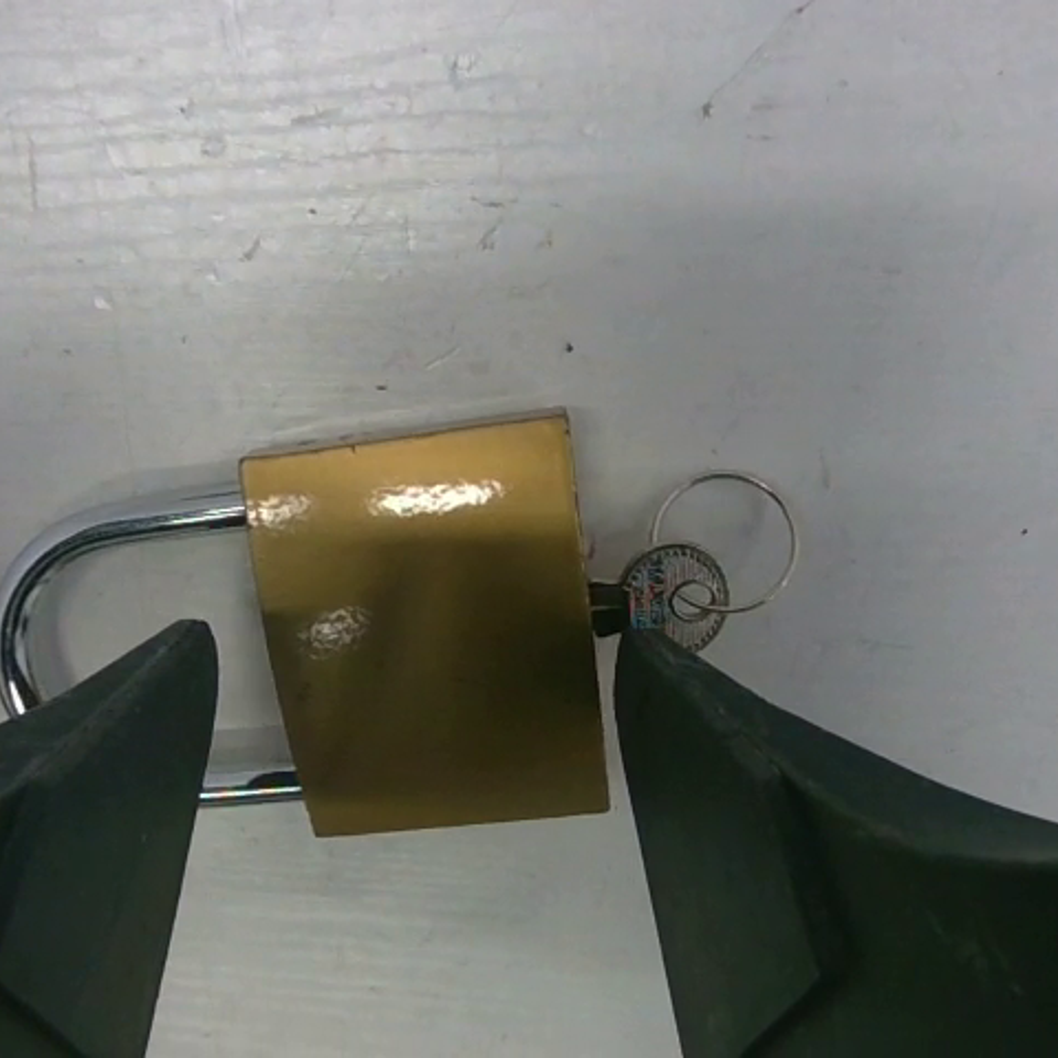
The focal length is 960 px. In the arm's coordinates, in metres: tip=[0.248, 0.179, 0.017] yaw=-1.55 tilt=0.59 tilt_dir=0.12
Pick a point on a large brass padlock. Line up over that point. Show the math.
Large brass padlock: pixel (415, 527)
Going straight down, the gripper lands at: (412, 645)
Offset right in the image ≈ 0.000 m
Offset up in the image ≈ 0.019 m
Image right, in the arm's axes = (cos(yaw), sin(yaw)) = (cos(-1.55), sin(-1.55)) = (0.021, -1.000)
Image up, in the arm's axes = (-sin(yaw), cos(yaw)) = (1.000, 0.021)
Move = offset right × image right + offset up × image up = 0.000 × (0.021, -1.000) + 0.019 × (1.000, 0.021) = (0.019, 0.000) m
Goal = tip + move = (0.248, 0.179) + (0.019, 0.000) = (0.267, 0.179) m
Length of the move = √(0.019² + 0.000²) = 0.019 m
Lined up to begin with (within 0.02 m)? 0.019 < 0.02, so yes
